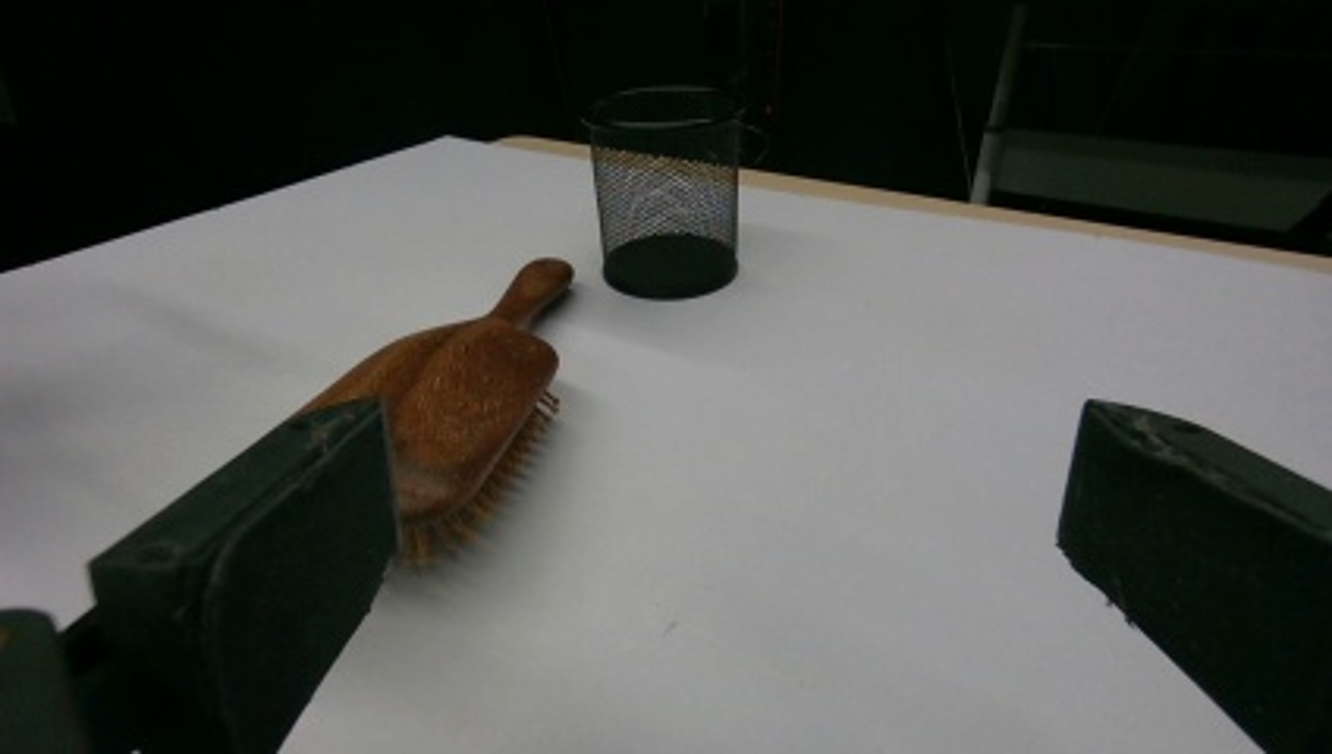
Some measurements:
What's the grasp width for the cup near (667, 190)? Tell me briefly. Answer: Best guess: 78mm.
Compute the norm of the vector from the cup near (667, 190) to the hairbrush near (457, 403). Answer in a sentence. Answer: I get 177mm.
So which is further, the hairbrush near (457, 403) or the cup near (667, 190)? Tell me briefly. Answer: Probably the cup.
